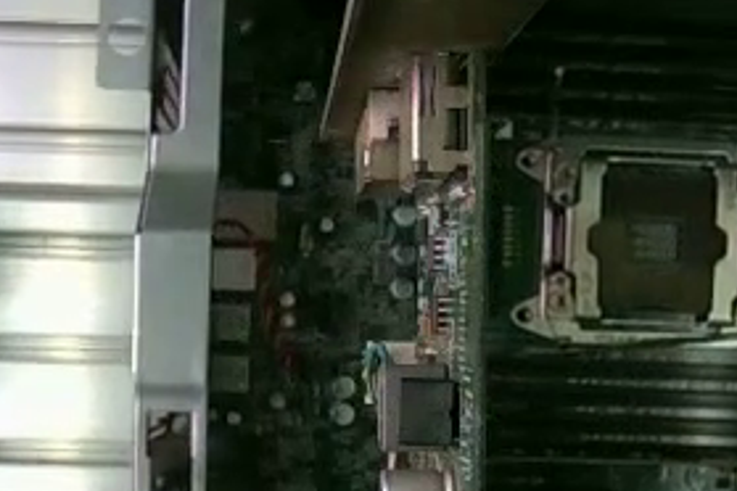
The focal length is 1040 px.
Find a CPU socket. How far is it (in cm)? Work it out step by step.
Location: (659, 228)
Opposite edges: (649, 341), (655, 140)
Size in pixels = sqrt((655 - 649)^2 + (341 - 140)^2) = 201 px
Physical size ≈ 7.3 cm
Distance from the camera = focal length * physical size / size in pixels = 1040 * 7.3 / 201 = 37.8 cm
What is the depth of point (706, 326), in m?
0.378
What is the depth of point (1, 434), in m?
0.394
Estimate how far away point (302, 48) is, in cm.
37.4
